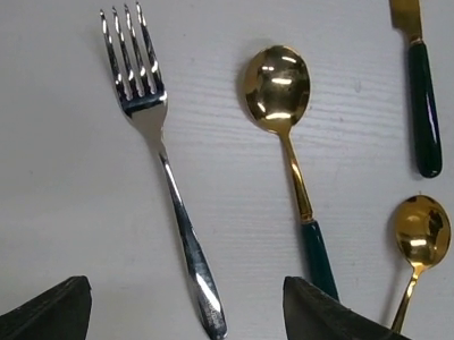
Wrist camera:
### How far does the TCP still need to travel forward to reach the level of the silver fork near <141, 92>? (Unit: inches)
5.3 inches

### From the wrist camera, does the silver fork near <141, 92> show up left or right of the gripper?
left

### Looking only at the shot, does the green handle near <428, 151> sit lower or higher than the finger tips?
higher

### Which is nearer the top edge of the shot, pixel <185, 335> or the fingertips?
the fingertips

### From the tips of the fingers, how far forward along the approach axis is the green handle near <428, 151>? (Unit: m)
0.131 meters

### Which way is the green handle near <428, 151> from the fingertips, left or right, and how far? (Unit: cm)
14.7 centimeters to the right

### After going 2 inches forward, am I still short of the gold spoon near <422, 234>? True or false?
true

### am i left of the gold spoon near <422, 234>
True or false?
true

